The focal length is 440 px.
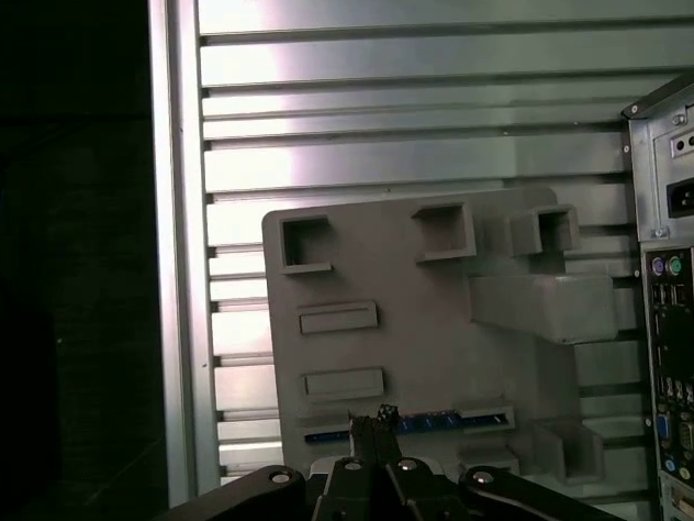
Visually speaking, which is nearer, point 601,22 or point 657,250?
point 657,250

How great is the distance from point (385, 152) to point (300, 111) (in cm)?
7.1

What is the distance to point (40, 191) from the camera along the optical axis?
1150mm

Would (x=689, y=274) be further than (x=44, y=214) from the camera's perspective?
No

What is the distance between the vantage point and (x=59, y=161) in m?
1.153

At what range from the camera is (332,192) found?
0.322 m

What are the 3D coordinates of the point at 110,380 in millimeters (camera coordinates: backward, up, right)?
(-1130, -317, -623)

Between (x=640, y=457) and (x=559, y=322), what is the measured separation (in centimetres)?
23.0

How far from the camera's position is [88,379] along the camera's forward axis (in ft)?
3.704

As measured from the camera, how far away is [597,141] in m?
0.328

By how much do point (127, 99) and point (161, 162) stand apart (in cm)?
100.8

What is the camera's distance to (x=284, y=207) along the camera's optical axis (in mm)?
320

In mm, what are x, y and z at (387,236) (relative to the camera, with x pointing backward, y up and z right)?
(-313, 17, 29)

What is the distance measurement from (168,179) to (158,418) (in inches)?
39.55

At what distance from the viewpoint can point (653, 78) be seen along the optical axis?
13.06 inches

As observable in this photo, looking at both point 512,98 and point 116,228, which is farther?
point 116,228

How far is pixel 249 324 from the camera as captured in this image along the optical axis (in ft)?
1.035

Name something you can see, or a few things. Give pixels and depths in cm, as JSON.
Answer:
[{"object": "grey tray", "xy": [413, 294], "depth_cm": 31.2}]
